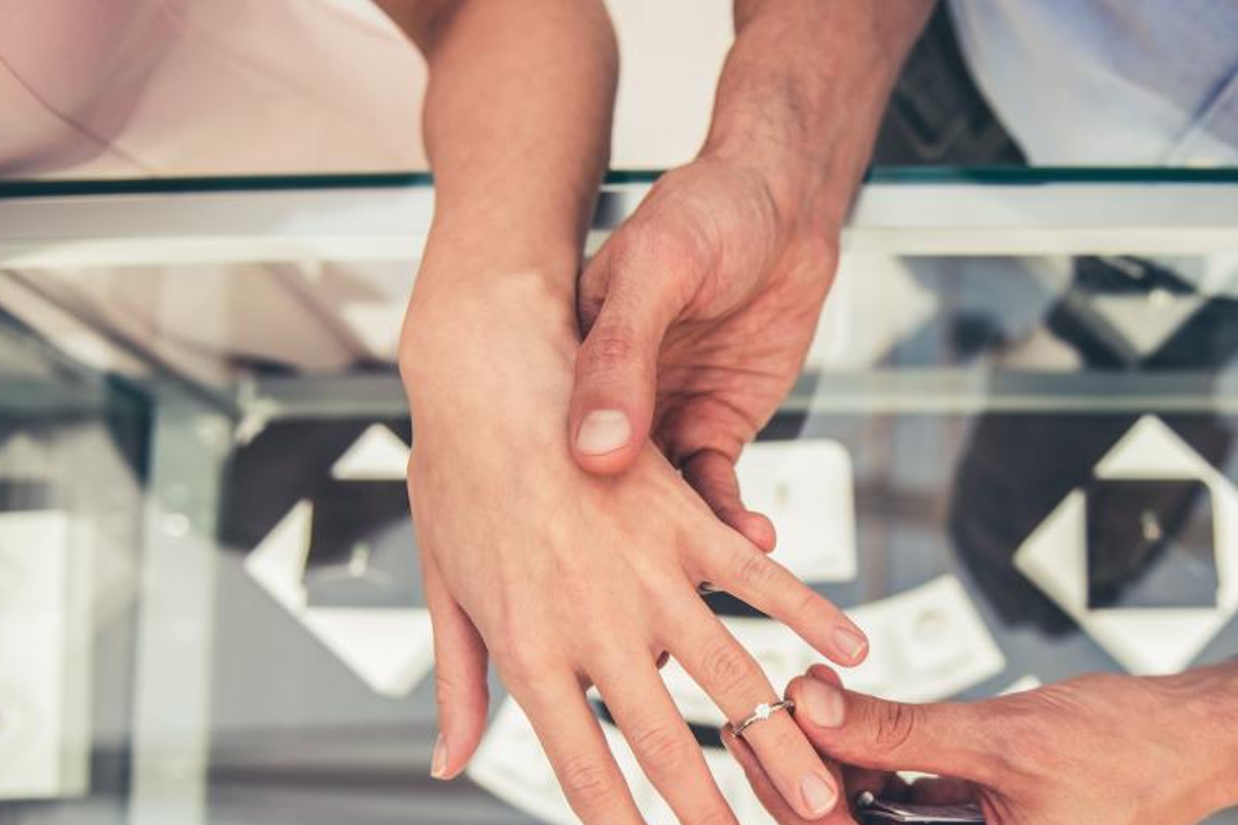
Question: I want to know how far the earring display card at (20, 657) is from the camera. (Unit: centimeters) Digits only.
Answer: 68.0

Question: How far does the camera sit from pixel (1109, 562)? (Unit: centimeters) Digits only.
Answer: 69.3

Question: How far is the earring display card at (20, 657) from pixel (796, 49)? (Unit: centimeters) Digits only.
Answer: 47.8

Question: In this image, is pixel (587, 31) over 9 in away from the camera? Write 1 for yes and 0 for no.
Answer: 1

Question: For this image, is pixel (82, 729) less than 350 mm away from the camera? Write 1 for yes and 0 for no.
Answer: 0

